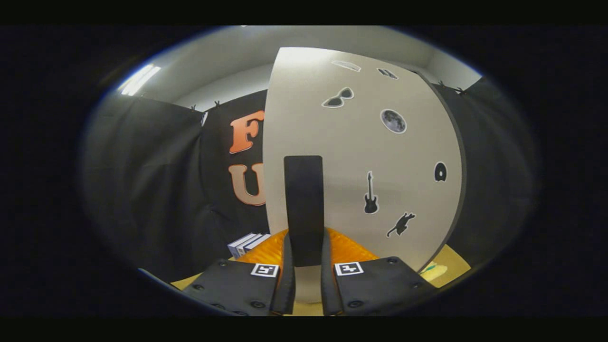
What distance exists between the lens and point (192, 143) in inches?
36.47

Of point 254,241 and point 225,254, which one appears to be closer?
point 254,241

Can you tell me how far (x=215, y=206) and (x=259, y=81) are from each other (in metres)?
1.70

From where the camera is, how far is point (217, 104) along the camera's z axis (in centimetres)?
102.7

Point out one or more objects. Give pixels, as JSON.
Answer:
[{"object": "yellow tabletop", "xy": [453, 266]}, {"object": "tall black handle", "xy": [304, 190]}, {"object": "white cabinet door", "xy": [380, 156]}]

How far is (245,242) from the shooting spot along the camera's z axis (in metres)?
0.50

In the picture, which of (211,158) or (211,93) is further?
(211,93)

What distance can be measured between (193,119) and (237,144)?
589 mm

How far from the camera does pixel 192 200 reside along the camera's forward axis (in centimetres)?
86.4

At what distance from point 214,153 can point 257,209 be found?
0.55 metres

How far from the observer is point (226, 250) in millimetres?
901

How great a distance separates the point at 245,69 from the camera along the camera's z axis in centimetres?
156.0

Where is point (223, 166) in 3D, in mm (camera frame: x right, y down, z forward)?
(-548, -81, 914)

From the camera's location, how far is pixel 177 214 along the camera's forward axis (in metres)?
0.74

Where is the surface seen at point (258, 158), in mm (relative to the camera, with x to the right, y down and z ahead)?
(-275, -121, 838)

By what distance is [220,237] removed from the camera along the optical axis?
0.91 meters

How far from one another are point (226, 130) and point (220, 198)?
53.1cm

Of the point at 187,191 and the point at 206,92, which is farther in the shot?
the point at 206,92
